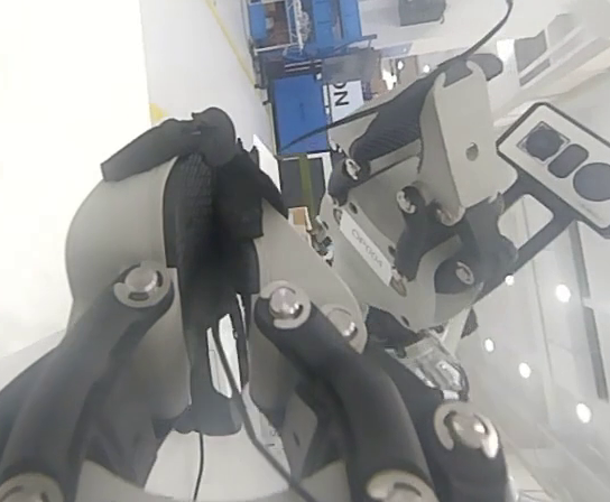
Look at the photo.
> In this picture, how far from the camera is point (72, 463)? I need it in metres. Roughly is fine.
0.07 m
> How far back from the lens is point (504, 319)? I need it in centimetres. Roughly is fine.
672 cm
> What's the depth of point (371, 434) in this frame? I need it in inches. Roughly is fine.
3 in
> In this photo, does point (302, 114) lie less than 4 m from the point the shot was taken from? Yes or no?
no
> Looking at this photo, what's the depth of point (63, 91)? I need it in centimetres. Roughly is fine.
42 cm
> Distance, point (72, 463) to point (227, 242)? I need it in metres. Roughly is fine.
0.06 m
